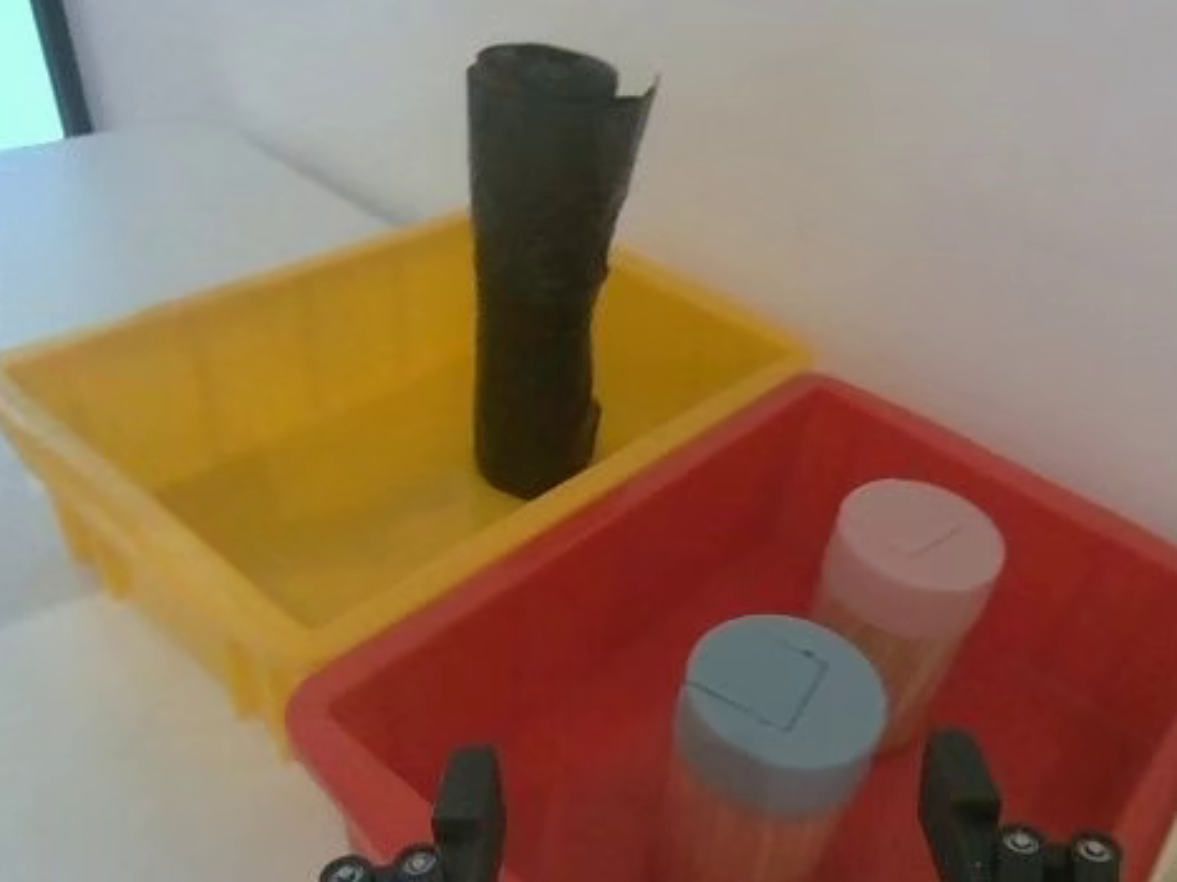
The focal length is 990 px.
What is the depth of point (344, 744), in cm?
22.6
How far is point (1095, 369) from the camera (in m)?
0.353
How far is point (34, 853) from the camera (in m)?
0.271
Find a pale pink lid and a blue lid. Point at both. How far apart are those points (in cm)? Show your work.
Pale pink lid: at (916, 555), depth ≈ 28.0 cm
Blue lid: at (782, 704), depth ≈ 23.0 cm
Gap in the image plane ≈ 5.6 cm
Depth gap = 28.0 - 23.0 = 5.0 cm
Distance = √(gap in the image plane² + depth gap²) = √(5.6² + 5.0²) = 7.5 cm
